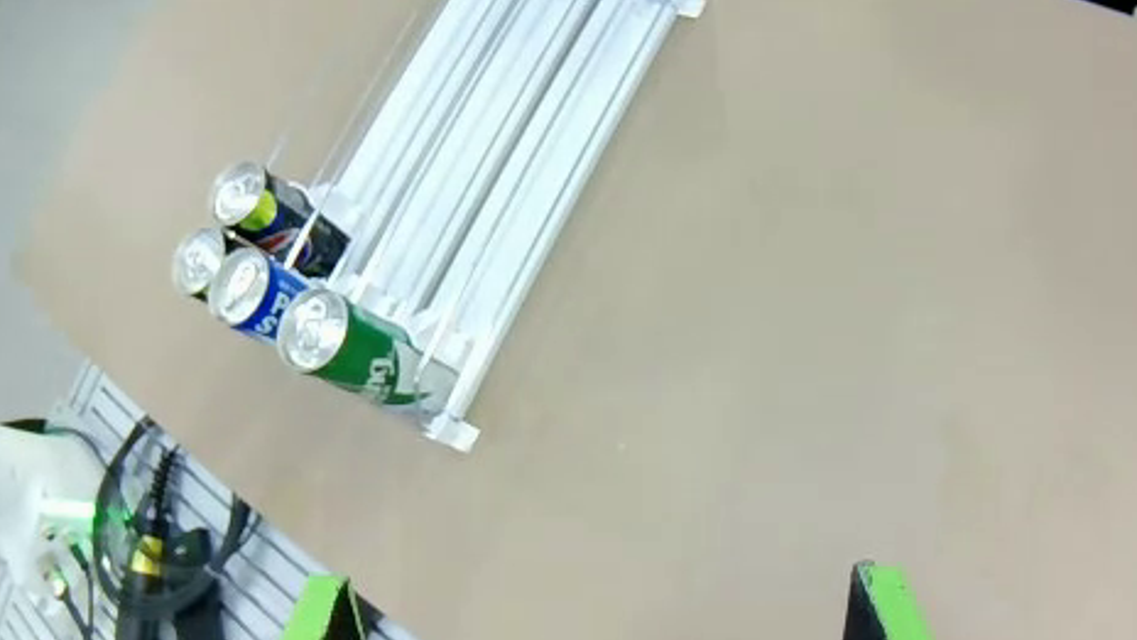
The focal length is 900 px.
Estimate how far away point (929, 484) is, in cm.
49.3
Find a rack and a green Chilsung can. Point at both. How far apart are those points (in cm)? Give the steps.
Rack: pixel (457, 177), depth ~ 67.5 cm
Green Chilsung can: pixel (332, 342), depth ~ 49.4 cm
Offset across the image ~ 12.6 cm
Depth offset = 67.5 - 49.4 = 18.1 cm
Distance = sqrt(offset across the image**2 + depth offset**2) = sqrt(12.6**2 + 18.1**2) = 22.1 cm
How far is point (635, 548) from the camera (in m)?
0.543
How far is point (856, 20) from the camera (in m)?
0.605
